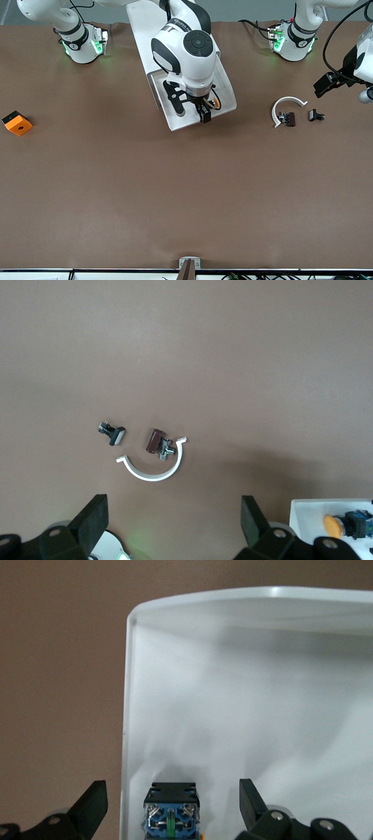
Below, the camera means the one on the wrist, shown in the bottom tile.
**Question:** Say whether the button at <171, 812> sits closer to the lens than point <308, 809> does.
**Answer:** yep

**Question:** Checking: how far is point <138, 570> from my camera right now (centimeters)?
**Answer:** about 34.0 cm

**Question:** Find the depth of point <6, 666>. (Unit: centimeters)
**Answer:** about 35.4 cm

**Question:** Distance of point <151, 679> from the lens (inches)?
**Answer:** about 7.9 in

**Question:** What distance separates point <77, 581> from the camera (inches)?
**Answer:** about 13.4 in

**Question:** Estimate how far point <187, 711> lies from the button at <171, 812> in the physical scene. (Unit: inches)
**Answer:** about 3.3 in

